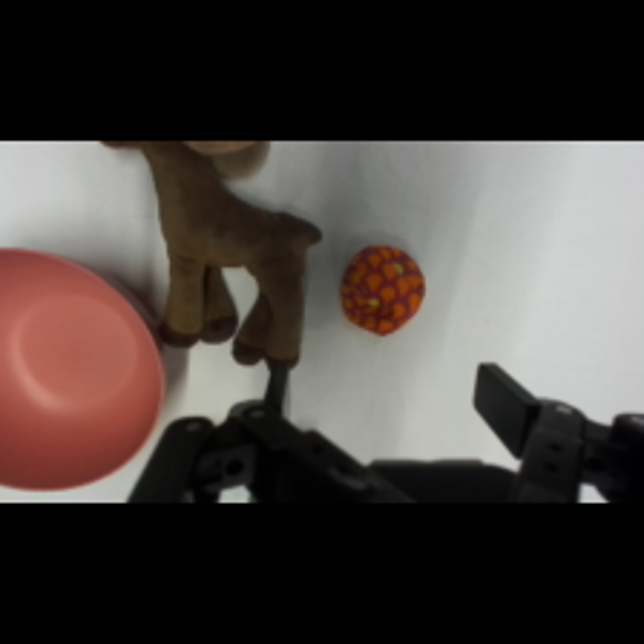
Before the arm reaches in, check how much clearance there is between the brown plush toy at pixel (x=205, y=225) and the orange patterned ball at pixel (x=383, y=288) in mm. 25
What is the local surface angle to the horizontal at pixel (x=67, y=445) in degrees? 58
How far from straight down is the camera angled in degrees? 14
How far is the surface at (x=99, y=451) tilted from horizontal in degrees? 64
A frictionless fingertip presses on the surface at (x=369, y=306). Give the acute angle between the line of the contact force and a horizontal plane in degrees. 34
